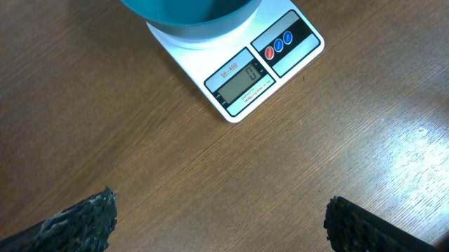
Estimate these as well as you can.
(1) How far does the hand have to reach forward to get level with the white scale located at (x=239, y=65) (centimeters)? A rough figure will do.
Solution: 20 cm
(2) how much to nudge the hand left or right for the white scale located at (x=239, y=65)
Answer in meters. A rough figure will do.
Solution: right by 0.02 m
